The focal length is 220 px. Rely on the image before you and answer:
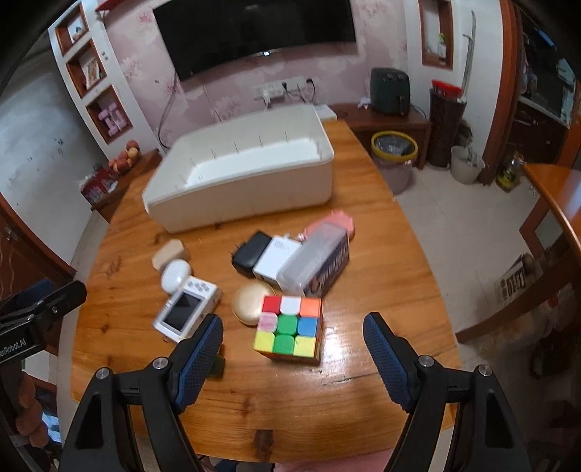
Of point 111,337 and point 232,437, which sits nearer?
point 232,437

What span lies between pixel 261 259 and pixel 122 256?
32.3 cm

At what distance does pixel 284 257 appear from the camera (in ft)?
0.840

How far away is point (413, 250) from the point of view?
26.1cm

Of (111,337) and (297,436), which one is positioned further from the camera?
(111,337)

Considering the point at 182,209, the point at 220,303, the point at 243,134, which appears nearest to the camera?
the point at 220,303

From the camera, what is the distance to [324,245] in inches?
8.57

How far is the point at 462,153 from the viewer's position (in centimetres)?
109.5

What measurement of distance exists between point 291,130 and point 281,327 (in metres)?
0.414

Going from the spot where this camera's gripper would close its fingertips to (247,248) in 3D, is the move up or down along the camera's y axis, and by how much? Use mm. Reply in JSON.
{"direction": "up", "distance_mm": 47}

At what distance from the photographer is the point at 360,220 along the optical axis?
0.302m

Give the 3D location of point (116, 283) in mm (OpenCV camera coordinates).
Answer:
(-333, 49, 321)

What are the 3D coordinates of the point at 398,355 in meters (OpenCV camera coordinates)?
(0.042, 0.039, 0.076)

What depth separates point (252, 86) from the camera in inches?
41.70

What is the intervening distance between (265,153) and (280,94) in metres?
1.036

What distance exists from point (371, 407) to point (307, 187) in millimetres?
276

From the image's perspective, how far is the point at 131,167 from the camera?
3.537 ft

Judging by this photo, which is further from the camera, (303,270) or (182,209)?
(182,209)

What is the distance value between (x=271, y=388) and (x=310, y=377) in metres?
0.042

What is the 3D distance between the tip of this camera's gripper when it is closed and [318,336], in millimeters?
68

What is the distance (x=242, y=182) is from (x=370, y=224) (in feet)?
0.594

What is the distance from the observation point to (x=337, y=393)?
0.190 m

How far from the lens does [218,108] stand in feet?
3.767

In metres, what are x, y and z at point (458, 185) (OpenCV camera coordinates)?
(1.097, -0.477, 1.141)

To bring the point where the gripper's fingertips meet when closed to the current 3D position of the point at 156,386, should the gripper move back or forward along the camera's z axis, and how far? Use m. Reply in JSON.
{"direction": "back", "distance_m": 0.072}

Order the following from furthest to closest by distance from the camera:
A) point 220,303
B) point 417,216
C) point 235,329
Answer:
point 417,216 > point 220,303 > point 235,329

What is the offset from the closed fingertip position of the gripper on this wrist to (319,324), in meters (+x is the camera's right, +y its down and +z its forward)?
(0.021, 0.023, 0.060)
